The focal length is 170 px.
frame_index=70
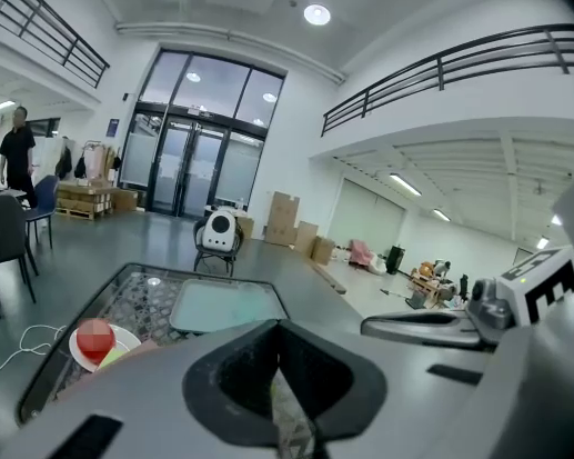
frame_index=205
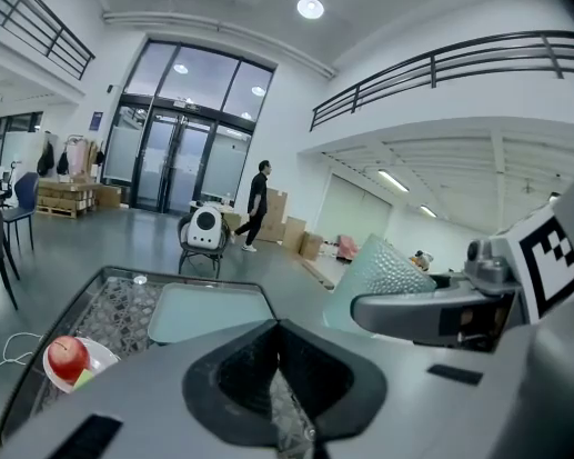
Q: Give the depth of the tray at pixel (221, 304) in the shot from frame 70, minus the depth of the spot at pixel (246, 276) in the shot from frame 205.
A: -1.58 meters
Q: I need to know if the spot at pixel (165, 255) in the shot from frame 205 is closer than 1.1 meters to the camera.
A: no
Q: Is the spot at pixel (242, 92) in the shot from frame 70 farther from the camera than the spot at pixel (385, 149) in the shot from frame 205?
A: yes
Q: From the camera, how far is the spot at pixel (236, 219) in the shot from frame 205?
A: around 3.64 meters
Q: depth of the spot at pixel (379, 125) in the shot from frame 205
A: around 2.11 meters
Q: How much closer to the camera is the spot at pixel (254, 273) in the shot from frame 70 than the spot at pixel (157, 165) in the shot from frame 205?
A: 0.93 meters
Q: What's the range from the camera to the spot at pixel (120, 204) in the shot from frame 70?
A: around 2.82 meters
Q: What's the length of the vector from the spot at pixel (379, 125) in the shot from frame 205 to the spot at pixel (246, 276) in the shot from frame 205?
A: around 2.82 meters
